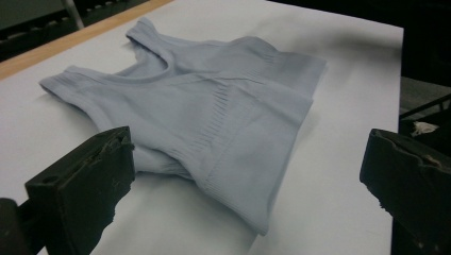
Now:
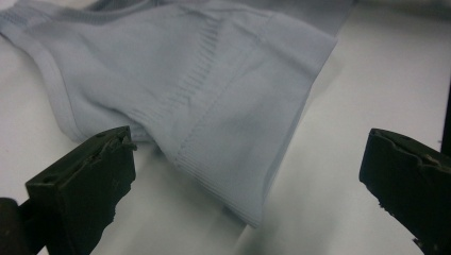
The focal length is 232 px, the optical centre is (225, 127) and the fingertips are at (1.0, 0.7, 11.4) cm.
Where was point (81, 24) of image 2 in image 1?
[123, 87]
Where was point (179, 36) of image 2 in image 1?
[198, 97]
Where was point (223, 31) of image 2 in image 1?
[231, 93]
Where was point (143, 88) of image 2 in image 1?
[175, 134]
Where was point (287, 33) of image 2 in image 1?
[277, 95]
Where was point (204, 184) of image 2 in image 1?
[226, 201]
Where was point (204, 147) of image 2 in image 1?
[225, 175]
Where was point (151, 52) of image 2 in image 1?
[177, 108]
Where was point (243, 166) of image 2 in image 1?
[252, 190]
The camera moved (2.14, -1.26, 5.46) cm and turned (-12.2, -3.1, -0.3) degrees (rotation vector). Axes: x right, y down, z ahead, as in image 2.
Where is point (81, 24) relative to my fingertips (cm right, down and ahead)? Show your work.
Same point in image 1: (123, 87)
Lens distortion: small
Corrected for the turn = (123, 87) rotated by (12.2, 3.1, 0.3) degrees = (132, 34)
Parallax in x = 132 - 81 = 51 px
Pixels from centre = 132 - 225 = -93 px
Depth = (focal length * move right - pixels from centre * move ahead) / parallax = (232 * 2.14 - (-93) * 5.46) / 51 = (496.48 - (-507.78)) / 51 = 1004.26 / 51 = 19.7 cm
Right of the camera ~ -12.5 cm
Down from the camera ~ -8.8 cm
Offset = (right, down, depth) - fingertips = (-12.5, -8.8, 19.7) - (1.0, 0.7, 11.4) = (-13.5, -9.5, 8.3) cm
Is that point where the fingertips would close? no
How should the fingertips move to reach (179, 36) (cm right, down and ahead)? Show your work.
Same point in image 1: (198, 97)
Lens distortion: small
Corrected for the turn = (198, 97) rotated by (12.2, 3.1, 0.3) degrees = (210, 45)
Parallax in x = 210 - 179 = 31 px
Pixels from centre = 210 - 225 = -15 px
Depth = (focal length * move right - pixels from centre * move ahead) / parallax = (232 * 2.14 - (-15) * 5.46) / 31 = (496.48 - (-81.9)) / 31 = 578.38 / 31 = 18.7 cm
Right of the camera = (x - centre x) * depth / focal length = (179 - 225) * 18.7 / 232 = -3.7 cm
Down from the camera = (y - centre y) * depth / focal length = (36 - 127) * 18.7 / 232 = -7.3 cm
Offset = (right, down, depth) - fingertips = (-3.7, -7.3, 18.7) - (1.0, 0.7, 11.4) = (-4.7, -8.0, 7.3) cm
Is that point where the fingertips would close? no
